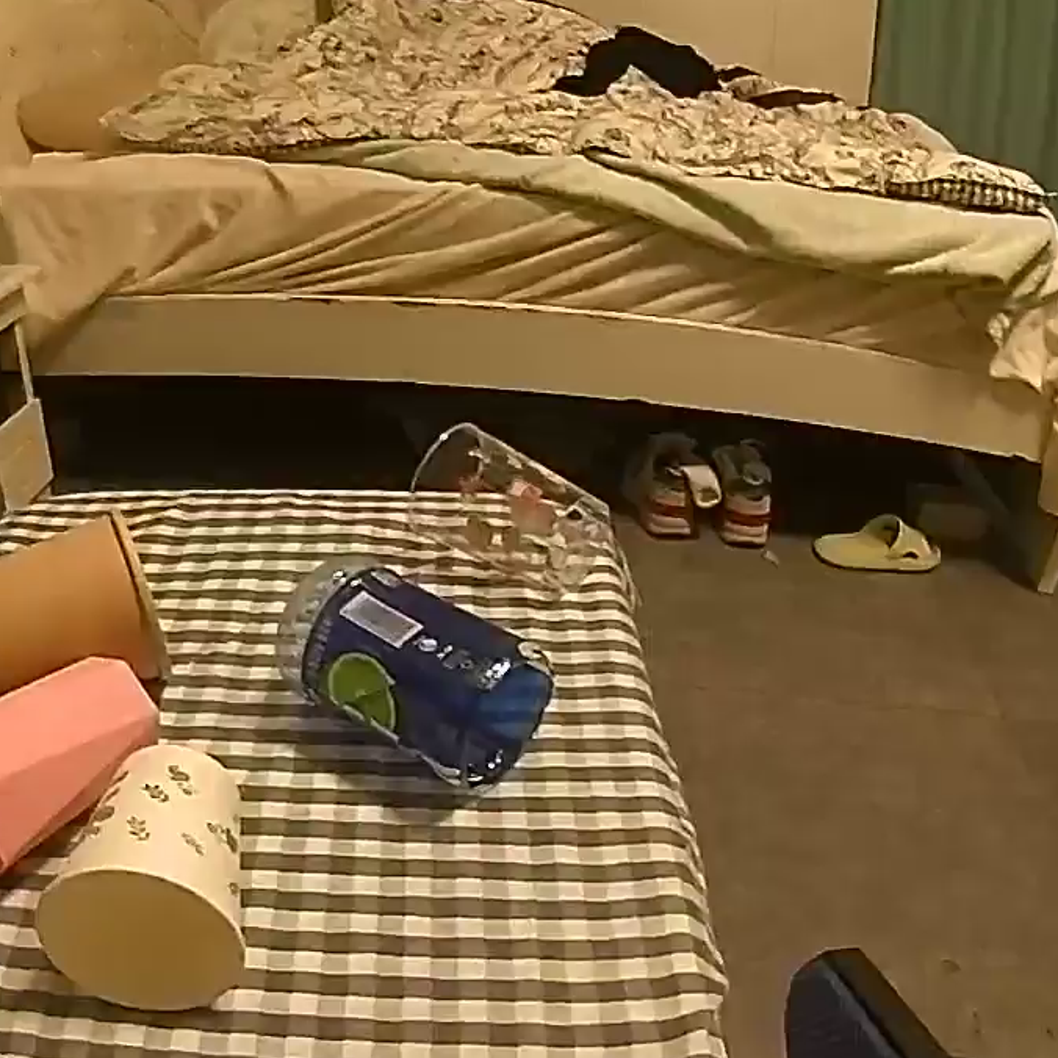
(1) A hand reaching in from which edge of the photo is less likely to knock the white paper cup at pixel (141,914), right or left?
Solution: right
(2) Does a band rising from the image's bottom edge touch the brown paper cup at pixel (72,597) before it touches the white paper cup at pixel (141,914)?
Solution: no
